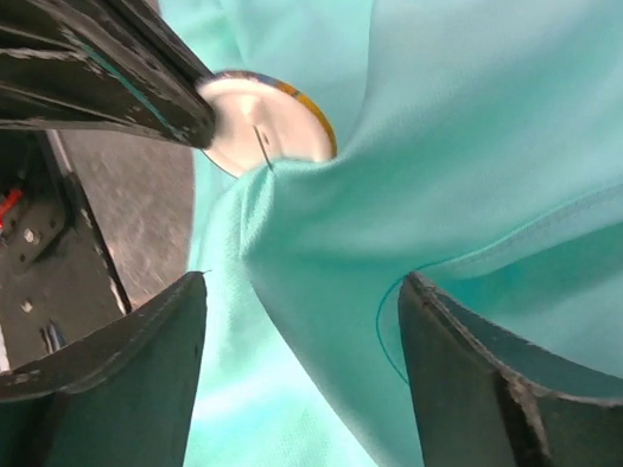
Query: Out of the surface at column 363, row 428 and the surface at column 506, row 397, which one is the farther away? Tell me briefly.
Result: Probably the surface at column 363, row 428.
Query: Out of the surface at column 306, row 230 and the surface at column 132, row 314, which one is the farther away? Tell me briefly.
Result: Probably the surface at column 306, row 230.
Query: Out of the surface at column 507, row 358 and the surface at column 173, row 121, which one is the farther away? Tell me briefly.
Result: Probably the surface at column 173, row 121.
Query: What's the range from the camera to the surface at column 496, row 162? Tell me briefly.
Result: Roughly 7.2 inches from the viewpoint.
